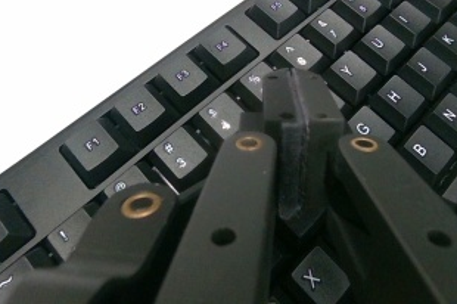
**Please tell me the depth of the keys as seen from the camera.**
12.2cm

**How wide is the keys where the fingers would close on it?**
1.6cm

